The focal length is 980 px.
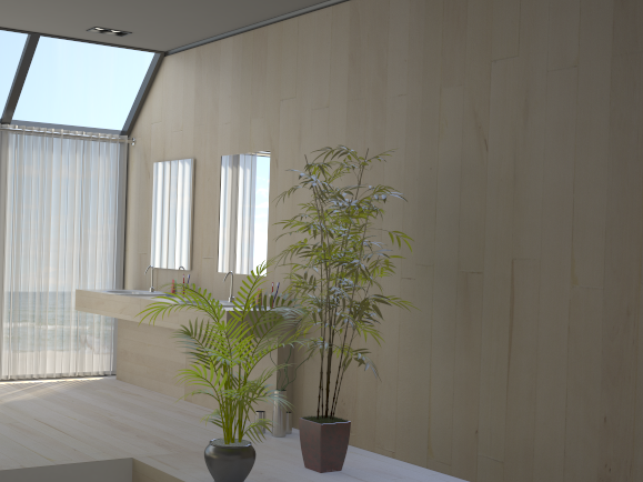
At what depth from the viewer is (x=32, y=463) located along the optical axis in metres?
5.07

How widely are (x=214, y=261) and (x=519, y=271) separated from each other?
2933 millimetres

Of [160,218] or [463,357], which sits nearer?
[463,357]

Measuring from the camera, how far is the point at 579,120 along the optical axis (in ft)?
15.5

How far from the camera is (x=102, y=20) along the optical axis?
691 cm

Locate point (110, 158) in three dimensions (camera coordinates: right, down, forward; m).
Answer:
(-1.80, -0.71, 8.30)

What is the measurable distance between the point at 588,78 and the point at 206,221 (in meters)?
3.51

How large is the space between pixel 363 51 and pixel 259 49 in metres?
1.17

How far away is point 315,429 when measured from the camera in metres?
5.19

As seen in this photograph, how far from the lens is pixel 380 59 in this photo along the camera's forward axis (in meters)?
5.87

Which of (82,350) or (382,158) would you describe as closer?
(382,158)

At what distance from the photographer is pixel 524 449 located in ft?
16.1

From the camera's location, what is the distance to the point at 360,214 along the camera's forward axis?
547 cm

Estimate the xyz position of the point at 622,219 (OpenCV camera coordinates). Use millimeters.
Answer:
(1335, -96, 4513)

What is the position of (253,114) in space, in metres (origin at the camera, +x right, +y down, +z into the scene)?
(-0.48, -0.89, 6.94)

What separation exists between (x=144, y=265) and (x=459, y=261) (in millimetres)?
3670

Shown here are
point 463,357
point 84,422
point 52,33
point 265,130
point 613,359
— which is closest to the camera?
point 613,359

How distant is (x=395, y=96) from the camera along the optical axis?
5.75m

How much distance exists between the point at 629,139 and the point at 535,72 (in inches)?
25.7

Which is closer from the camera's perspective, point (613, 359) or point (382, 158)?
point (613, 359)

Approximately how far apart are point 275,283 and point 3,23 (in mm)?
2790

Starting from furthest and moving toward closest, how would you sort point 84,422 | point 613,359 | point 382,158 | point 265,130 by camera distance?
point 265,130 > point 84,422 > point 382,158 > point 613,359

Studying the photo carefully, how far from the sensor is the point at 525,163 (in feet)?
16.3
